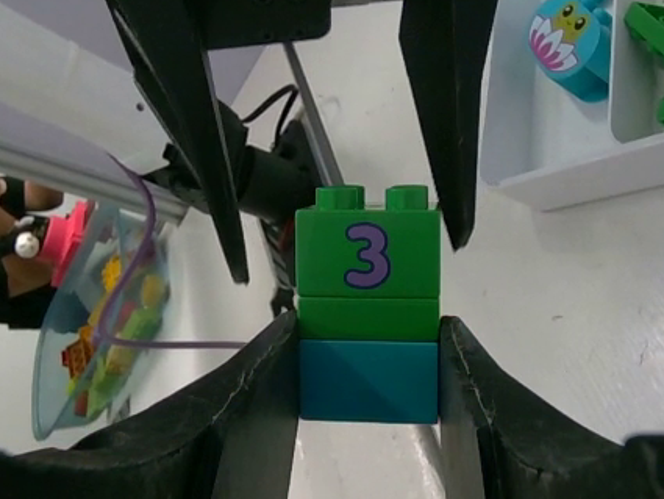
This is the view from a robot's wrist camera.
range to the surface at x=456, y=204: 161 millimeters
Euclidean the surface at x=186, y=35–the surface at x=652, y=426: 247 millimeters
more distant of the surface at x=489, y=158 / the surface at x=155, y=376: The surface at x=155, y=376
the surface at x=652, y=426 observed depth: 260 millimeters
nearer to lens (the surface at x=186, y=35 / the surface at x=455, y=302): The surface at x=186, y=35
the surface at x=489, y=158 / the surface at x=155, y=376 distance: 651 millimeters
